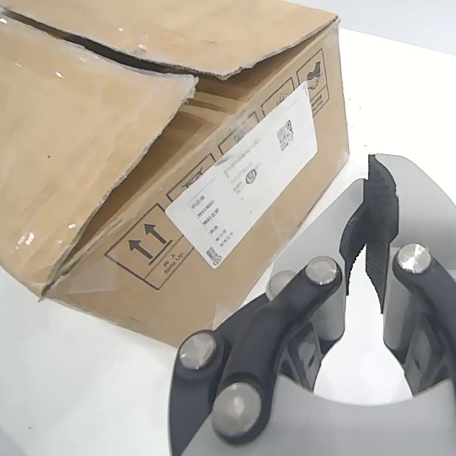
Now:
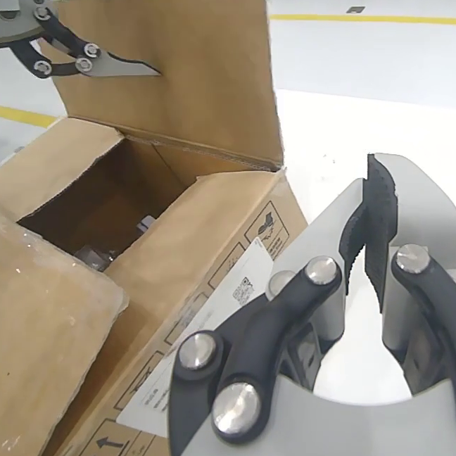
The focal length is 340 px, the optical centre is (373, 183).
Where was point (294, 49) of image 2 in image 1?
out of view
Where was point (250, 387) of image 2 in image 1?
on the gripper
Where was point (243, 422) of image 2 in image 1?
on the gripper
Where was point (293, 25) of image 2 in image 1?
out of view
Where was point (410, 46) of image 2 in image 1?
out of view
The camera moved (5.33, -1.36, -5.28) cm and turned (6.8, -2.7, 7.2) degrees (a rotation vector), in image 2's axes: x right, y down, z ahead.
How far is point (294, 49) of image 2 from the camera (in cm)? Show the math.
In image 1: out of view, so can't triangulate
Depth by eye ≈ 209.8 cm
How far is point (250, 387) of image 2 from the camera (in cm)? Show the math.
In image 1: it moves with the camera, so can't triangulate
Depth by eye ≈ 5.9 cm
